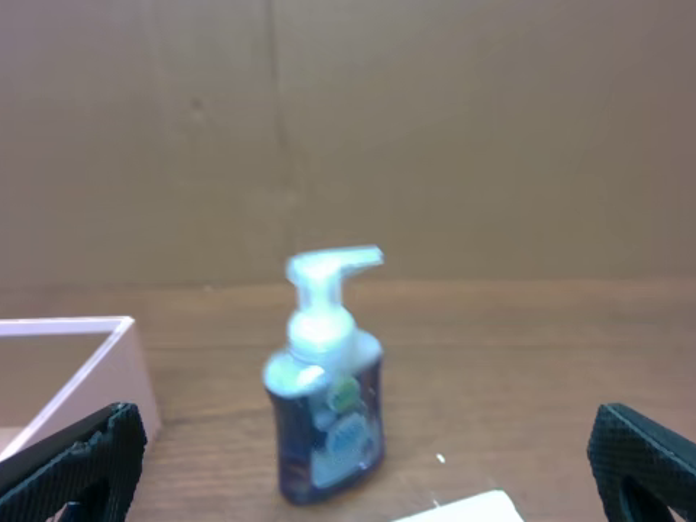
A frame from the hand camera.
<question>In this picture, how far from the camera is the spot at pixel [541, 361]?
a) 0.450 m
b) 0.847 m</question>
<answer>a)</answer>
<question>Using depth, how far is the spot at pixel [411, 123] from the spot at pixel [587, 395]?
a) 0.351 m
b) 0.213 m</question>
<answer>a)</answer>
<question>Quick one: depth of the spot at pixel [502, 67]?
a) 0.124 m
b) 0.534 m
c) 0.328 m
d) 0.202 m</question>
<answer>b)</answer>
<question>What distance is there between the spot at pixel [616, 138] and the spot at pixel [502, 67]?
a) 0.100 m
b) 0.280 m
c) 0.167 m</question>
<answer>c)</answer>
